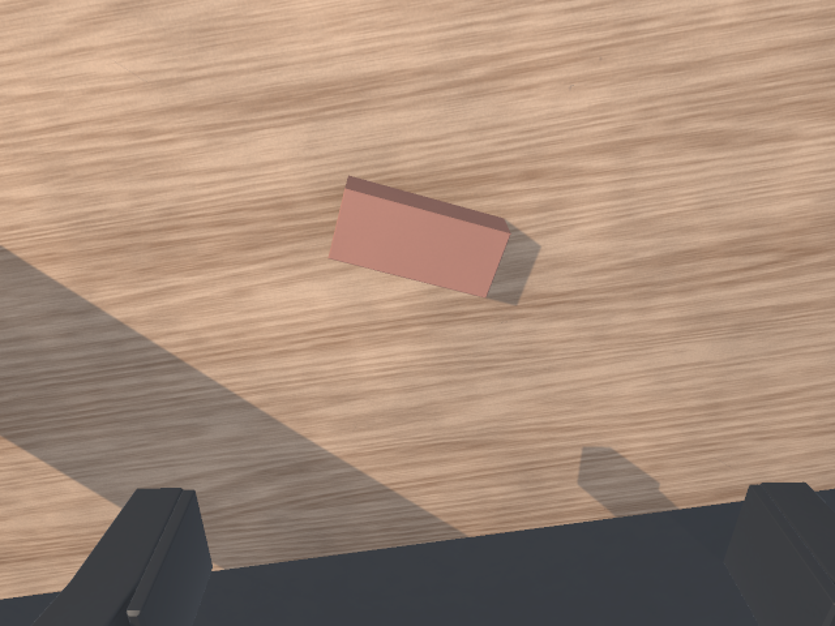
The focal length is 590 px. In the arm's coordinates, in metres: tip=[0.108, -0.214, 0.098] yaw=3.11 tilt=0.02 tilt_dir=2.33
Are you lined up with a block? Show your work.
Block: pixel (418, 238)
Spot straight below the gripper: (435, 264)
Error right in the picture ≈ -0.005 m
Error up in the picture ≈ 0.010 m
Picture right, in the arm's axes = (cos(yaw), sin(yaw)) = (cos(3.11), sin(3.11)) = (-1.000, 0.032)
Picture up, in the arm's axes = (-sin(yaw), cos(yaw)) = (-0.032, -1.000)
Move = error right × picture right + error up × picture up = -0.005 × (-1.000, 0.032) + 0.010 × (-0.032, -1.000) = (0.005, -0.010) m
New position = tip + move = (0.108, -0.214) + (0.005, -0.010) = (0.113, -0.224) m
Length of the move = √(0.005² + (-0.010)²) = 0.011 m
Lined up (within 0.02 m)? 0.011 < 0.02, so yes
